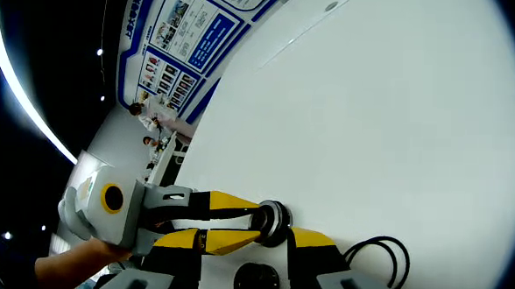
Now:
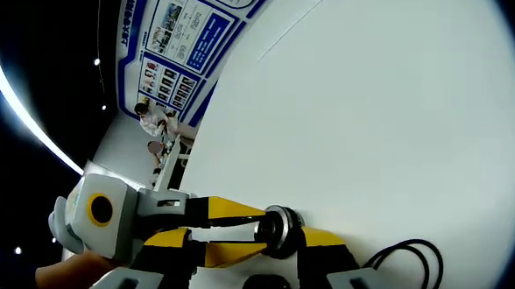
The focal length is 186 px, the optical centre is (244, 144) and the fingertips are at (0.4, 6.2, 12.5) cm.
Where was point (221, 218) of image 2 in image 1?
[220, 209]
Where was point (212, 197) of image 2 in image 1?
[213, 192]
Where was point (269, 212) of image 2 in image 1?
[262, 206]
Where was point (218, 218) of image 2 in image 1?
[218, 209]
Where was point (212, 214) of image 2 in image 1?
[213, 206]
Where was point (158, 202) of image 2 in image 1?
[163, 196]
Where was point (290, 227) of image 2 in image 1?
[280, 219]
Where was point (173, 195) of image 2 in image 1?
[178, 190]
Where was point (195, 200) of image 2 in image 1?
[198, 194]
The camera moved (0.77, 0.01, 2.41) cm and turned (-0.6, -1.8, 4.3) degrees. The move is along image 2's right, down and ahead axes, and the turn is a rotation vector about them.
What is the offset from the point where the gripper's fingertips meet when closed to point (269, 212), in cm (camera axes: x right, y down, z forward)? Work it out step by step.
Same point in image 1: (262, 206)
Lens distortion: small
Without the rotation = (262, 206) rotated by (0.6, 1.8, -4.3) degrees = (272, 202)
Parallax in y = 202 - 212 = -10 px
Pixels from centre = 202 - 144 = 58 px
Depth = (focal length * move down - pixels from centre * move ahead) / parallax = (186 * 0.01 - 58 * 2.41) / (-10) = (1.86 - 139.78) / (-10) = -137.92 / (-10) = 13.8 cm
Right of the camera: about 1.9 cm
Down from the camera: about 5.4 cm
From the fingertips = (right, down, depth) - fingertips = (1.9, 5.4, 13.8) - (0.4, 6.2, 12.5) = (1.5, -0.8, 1.3) cm
Is that point where the fingertips would close? maybe
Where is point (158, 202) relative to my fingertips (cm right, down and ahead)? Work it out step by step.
Same point in image 1: (163, 196)
Lens distortion: too large to triangulate
Estimated depth: about 15.7 cm
Right of the camera: about -8.2 cm
Down from the camera: about 5.6 cm
From the fingertips = (right, down, depth) - fingertips = (-8.2, 5.6, 15.7) - (0.4, 6.2, 12.5) = (-8.6, -0.6, 3.2) cm
Is that point where the fingertips would close? no
